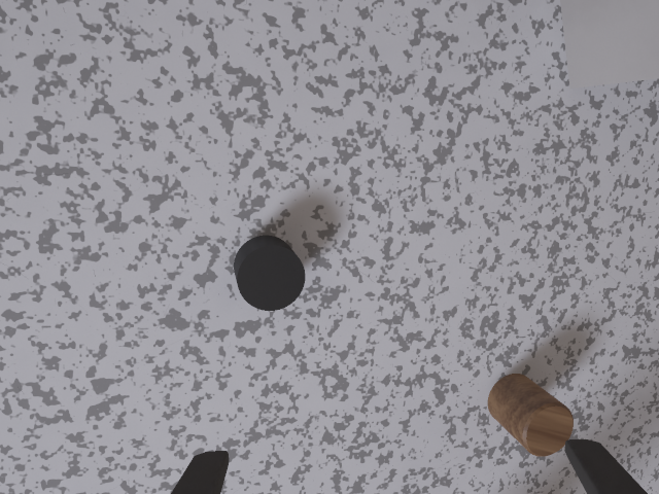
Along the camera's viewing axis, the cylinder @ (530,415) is 11 inches out.
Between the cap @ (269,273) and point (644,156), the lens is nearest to the cap @ (269,273).
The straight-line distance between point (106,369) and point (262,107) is 6 inches.
